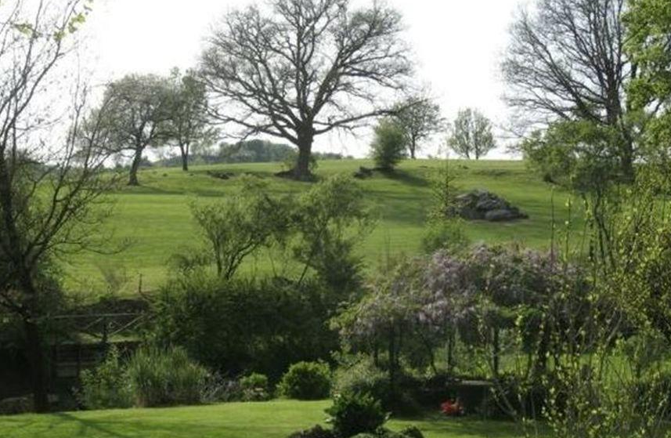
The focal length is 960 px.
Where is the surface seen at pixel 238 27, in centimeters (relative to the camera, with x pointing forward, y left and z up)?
(5985, 605, 1195)

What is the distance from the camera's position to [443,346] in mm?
24024

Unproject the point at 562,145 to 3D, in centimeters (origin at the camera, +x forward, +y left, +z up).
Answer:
(4052, -950, 308)

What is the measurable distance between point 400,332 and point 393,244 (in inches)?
829

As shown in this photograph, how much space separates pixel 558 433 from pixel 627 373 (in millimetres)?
2616

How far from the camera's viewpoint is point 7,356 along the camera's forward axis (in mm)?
28224

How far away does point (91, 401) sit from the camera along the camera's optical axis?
77.1 ft

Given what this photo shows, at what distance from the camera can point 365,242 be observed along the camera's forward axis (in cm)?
4420

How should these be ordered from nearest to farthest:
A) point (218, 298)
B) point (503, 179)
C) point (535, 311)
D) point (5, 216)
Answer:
1. point (535, 311)
2. point (5, 216)
3. point (218, 298)
4. point (503, 179)

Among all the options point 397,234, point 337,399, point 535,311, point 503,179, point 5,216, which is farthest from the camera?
point 503,179

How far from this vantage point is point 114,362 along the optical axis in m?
24.4

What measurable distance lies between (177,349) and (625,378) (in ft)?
62.5

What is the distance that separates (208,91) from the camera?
6079cm

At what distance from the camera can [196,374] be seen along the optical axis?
23501mm

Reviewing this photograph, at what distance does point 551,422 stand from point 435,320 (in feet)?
52.6

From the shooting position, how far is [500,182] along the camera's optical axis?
6578 cm

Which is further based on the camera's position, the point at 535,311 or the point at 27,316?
the point at 27,316

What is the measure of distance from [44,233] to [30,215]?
201 centimetres

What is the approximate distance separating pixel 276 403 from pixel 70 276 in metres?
13.2

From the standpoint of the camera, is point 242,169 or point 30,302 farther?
point 242,169

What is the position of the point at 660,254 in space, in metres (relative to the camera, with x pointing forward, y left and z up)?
(8.50, -2.84, -0.31)

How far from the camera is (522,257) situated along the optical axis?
76.1 ft
